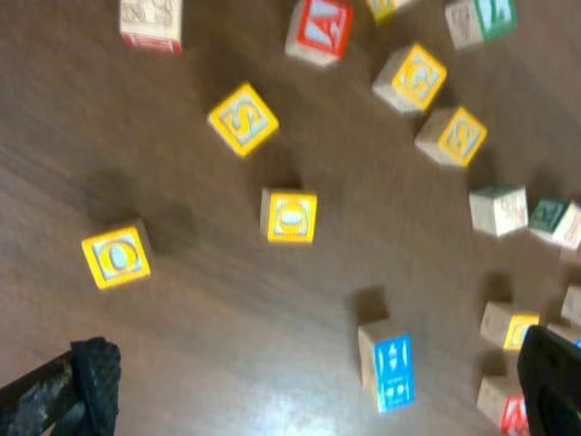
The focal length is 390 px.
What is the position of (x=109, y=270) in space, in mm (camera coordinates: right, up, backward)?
(-106, -31, -233)

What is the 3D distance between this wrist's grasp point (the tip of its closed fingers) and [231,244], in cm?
18.9

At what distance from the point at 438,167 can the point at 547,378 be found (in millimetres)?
246

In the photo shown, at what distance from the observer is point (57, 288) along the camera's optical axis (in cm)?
25.8

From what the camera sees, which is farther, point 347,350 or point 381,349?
point 347,350

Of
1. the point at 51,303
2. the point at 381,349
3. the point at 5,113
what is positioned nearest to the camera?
the point at 5,113

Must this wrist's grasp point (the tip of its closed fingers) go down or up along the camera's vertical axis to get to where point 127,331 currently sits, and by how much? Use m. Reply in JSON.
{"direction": "down", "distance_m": 0.044}

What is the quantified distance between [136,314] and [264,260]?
0.095 m

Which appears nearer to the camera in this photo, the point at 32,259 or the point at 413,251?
the point at 32,259

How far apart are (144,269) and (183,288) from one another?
44 millimetres

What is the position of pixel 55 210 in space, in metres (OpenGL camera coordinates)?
(-0.146, 0.005, -0.249)

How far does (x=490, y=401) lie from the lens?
0.349 m

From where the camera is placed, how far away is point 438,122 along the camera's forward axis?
0.279 m

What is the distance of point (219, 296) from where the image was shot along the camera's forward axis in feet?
0.931

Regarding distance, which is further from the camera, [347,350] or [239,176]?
[347,350]

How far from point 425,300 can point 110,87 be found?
0.922 ft

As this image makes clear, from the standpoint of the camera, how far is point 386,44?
0.908 ft

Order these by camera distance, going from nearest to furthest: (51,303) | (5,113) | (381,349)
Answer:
(5,113), (51,303), (381,349)

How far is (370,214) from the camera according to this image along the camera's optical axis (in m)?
0.300

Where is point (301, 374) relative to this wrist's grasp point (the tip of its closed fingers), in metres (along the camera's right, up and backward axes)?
(0.006, -0.091, -0.216)

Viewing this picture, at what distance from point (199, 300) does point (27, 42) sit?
18.8 centimetres

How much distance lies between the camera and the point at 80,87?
23.9 cm

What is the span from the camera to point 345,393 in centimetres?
32.4

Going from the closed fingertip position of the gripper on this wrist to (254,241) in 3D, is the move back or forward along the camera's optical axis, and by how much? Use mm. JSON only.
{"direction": "forward", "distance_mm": 187}

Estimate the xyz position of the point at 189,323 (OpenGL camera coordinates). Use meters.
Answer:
(-0.072, -0.075, -0.282)

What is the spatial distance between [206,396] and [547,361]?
267 millimetres

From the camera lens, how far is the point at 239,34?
0.832 feet
